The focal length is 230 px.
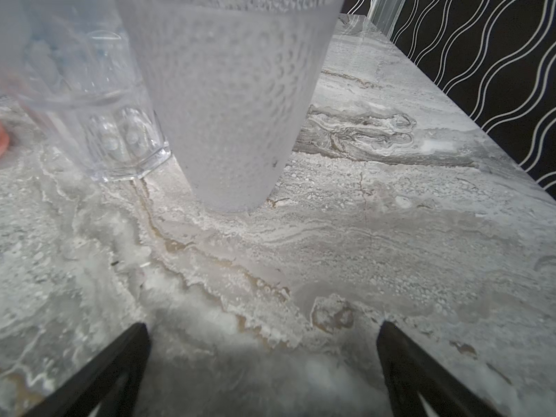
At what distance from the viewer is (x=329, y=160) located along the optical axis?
18.0 cm

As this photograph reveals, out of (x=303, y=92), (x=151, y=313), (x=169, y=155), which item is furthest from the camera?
(x=169, y=155)

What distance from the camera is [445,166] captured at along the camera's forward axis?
7.76 inches

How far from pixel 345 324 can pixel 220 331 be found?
5.7 cm

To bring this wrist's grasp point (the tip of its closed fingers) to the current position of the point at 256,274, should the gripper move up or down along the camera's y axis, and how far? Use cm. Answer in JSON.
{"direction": "up", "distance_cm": 1.8}

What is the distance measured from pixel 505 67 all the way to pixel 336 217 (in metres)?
0.287

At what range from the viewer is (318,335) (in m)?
0.108

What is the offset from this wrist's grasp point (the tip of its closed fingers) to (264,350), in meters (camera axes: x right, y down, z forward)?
(-0.001, 0.008, 0.005)

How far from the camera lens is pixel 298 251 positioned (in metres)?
0.131

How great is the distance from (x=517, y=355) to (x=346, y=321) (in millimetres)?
82

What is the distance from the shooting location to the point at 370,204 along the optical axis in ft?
0.527

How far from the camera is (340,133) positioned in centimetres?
20.2

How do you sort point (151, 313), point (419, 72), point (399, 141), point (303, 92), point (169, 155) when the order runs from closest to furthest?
point (303, 92)
point (151, 313)
point (169, 155)
point (399, 141)
point (419, 72)

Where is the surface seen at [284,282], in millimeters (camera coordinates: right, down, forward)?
(3, 35, 119)

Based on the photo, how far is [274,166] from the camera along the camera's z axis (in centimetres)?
11.0

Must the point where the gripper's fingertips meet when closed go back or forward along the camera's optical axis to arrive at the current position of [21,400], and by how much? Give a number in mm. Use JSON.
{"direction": "back", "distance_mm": 17}

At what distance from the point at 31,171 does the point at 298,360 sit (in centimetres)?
18.1

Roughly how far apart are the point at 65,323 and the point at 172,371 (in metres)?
0.050

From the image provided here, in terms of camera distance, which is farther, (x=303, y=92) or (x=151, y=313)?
(x=151, y=313)

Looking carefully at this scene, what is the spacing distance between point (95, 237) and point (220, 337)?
0.267ft

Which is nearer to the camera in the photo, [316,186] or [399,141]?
[316,186]

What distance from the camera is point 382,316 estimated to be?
0.386 ft

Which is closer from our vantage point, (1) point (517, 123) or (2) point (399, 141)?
(2) point (399, 141)

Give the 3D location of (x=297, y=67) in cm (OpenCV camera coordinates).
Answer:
(0.6, -4.0, 7.1)

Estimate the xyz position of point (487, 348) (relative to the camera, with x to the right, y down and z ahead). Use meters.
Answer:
(0.098, 0.061, 0.117)

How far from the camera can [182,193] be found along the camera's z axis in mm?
141

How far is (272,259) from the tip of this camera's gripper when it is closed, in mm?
38
